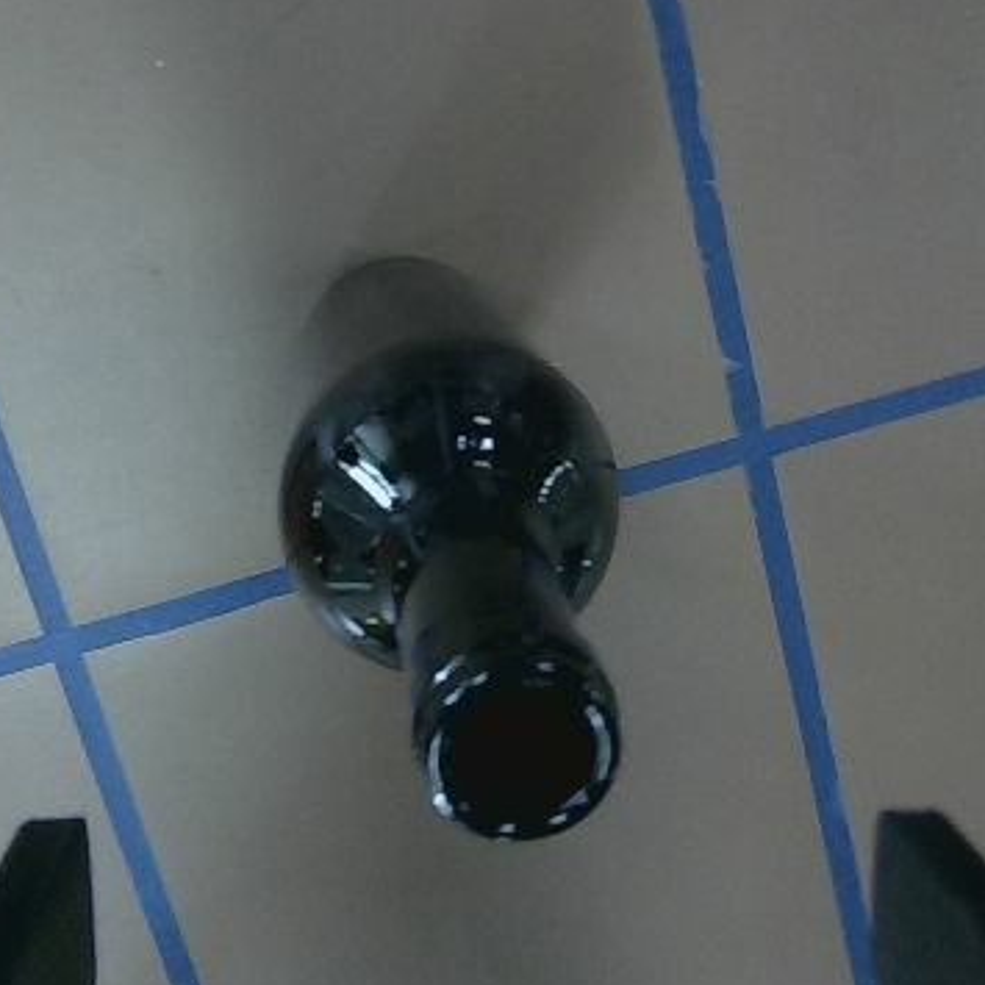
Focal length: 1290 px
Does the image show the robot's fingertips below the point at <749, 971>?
no

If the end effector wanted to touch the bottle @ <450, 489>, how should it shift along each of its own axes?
right 0.2 centimeters, up 2.8 centimeters, forward 8.8 centimeters

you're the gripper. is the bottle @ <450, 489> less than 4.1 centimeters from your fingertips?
no

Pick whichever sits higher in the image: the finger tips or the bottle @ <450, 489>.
the bottle @ <450, 489>

